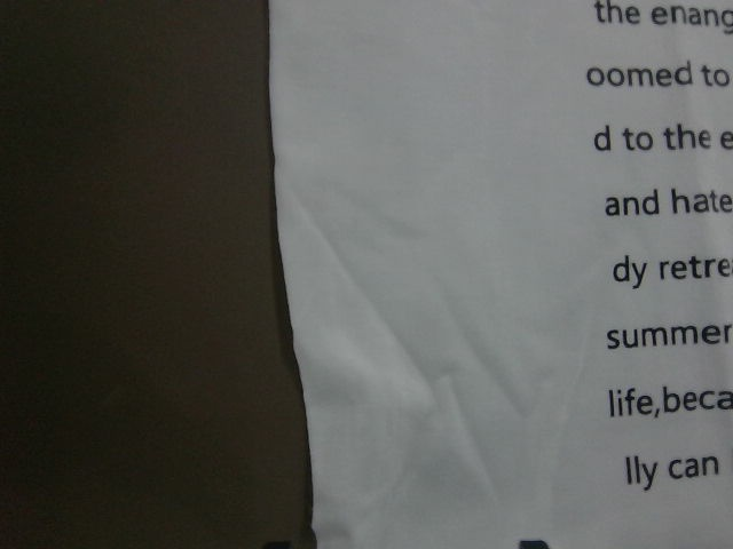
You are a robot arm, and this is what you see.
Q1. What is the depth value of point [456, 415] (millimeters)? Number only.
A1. 171

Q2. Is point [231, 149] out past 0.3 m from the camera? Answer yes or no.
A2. No

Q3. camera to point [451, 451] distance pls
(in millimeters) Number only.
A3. 170

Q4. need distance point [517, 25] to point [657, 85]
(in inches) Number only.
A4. 2.2

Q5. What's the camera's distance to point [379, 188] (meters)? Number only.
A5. 0.170

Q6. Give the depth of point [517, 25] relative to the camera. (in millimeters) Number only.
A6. 178

